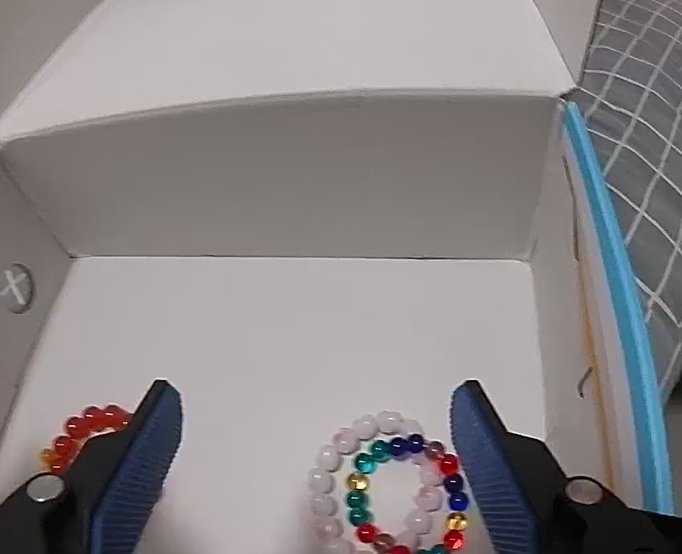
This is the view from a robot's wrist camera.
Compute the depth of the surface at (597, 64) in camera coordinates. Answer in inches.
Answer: approx. 15.1 inches
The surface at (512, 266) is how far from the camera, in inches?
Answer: approx. 11.2 inches
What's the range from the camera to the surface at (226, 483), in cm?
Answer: approx. 23.1 centimeters
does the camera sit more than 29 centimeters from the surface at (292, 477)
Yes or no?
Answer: no
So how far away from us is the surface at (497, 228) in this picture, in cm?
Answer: approx. 26.7 centimeters
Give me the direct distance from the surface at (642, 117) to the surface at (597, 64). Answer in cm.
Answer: approx. 8.0 centimeters
